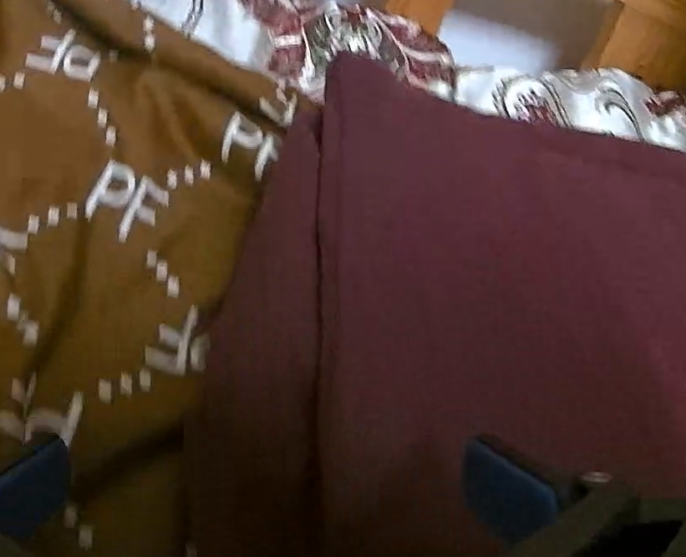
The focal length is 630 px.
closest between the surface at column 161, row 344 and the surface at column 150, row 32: The surface at column 161, row 344.
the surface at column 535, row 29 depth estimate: 45.6 cm.
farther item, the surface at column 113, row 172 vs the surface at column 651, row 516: The surface at column 113, row 172.
